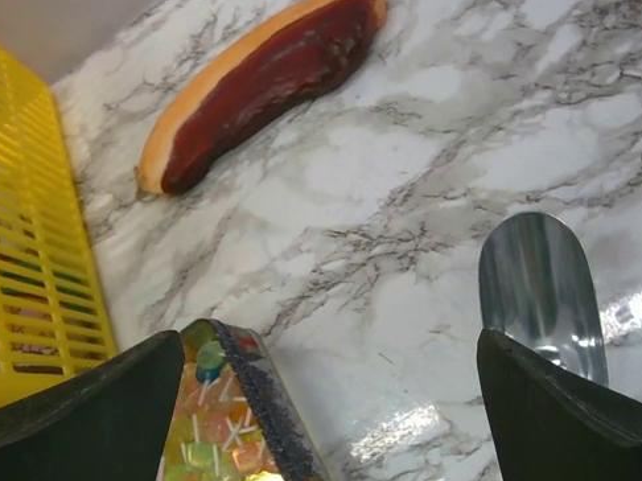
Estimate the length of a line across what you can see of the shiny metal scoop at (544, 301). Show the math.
Real span ≈ 6.5 cm
Edge pixels: (481, 310), (595, 294)
Span in pixels = sqrt((595 - 481)^2 + (310 - 294)^2) = 115 px
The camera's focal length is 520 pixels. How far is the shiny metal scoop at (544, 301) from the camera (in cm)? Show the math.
Depth = focal length * real span / span in pixels = 520 * 6.5 / 115 = 29.4 cm
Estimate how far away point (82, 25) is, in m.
0.539
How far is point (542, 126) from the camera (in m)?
0.343
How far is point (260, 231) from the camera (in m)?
0.413
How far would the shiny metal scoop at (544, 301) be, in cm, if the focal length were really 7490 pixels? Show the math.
Depth = focal length * real span / span in pixels = 7490 * 6.5 / 115 = 423.3 cm
